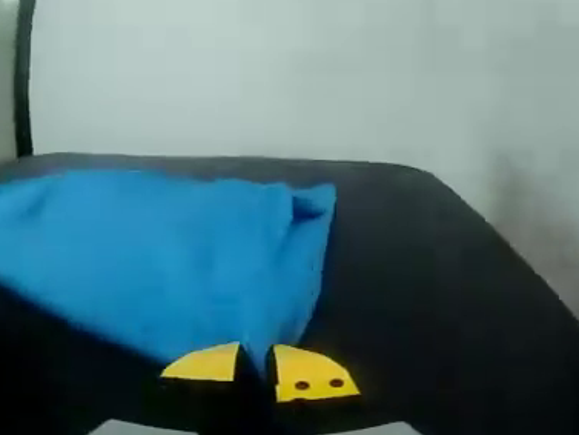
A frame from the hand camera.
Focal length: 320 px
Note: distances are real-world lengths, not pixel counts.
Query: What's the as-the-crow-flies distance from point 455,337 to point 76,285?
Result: 21.9 centimeters.
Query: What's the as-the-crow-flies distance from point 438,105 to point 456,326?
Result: 57.9 centimeters.
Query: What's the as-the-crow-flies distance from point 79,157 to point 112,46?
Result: 32.5 centimeters.
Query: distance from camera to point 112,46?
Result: 70.7 centimeters.
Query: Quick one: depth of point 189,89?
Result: 70.7 centimeters.
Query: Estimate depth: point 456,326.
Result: 16.0 centimeters.
